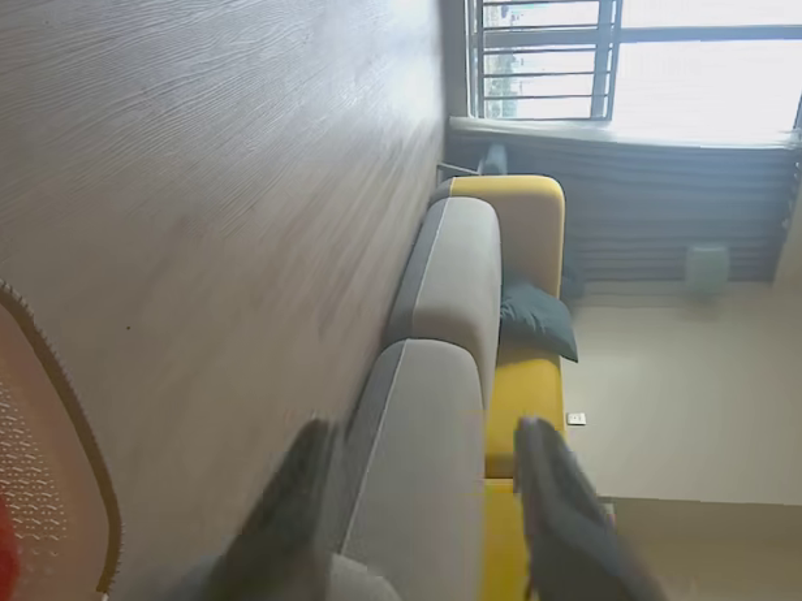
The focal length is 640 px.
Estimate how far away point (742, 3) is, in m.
3.57
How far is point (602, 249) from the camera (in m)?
3.95
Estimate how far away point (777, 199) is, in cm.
366.4
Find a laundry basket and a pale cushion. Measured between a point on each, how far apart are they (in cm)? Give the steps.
Laundry basket: pixel (25, 452), depth ~ 49.4 cm
Pale cushion: pixel (447, 298), depth ~ 218.7 cm
Offset in the image plane ~ 43.7 cm
Depth offset = 218.7 - 49.4 = 169.3 cm
Distance = sqrt(offset in the image plane**2 + depth offset**2) = sqrt(43.7**2 + 169.3**2) = 174.8 cm
